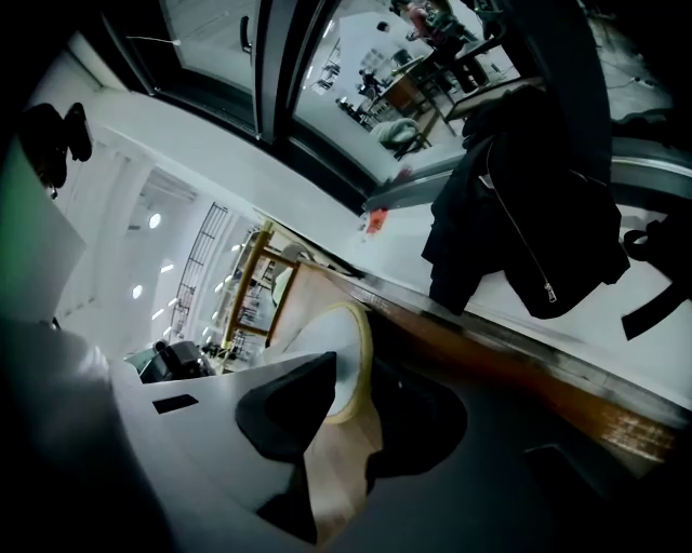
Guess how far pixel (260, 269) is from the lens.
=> 73.1 inches.
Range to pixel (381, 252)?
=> 26.1 inches.
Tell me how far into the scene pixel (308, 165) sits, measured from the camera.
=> 28.0 inches.
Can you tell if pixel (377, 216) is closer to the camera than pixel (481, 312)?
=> No.
